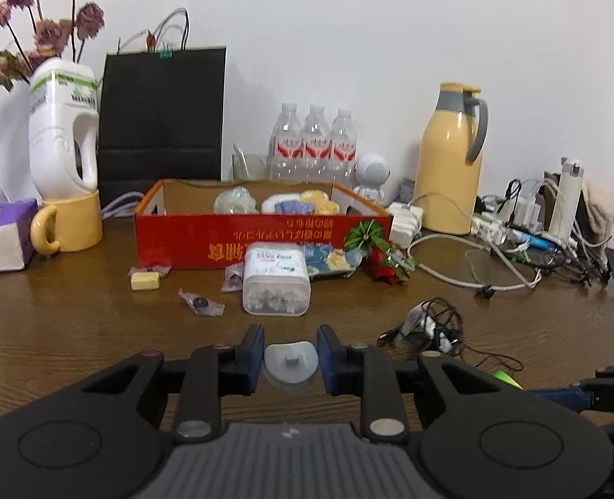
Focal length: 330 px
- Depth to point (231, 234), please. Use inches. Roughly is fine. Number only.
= 15
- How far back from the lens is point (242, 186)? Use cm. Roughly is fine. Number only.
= 58
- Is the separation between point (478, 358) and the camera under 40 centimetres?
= Yes
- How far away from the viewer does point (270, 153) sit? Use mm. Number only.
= 699
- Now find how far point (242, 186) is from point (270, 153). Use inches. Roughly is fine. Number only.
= 6
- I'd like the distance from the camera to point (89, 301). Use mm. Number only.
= 288
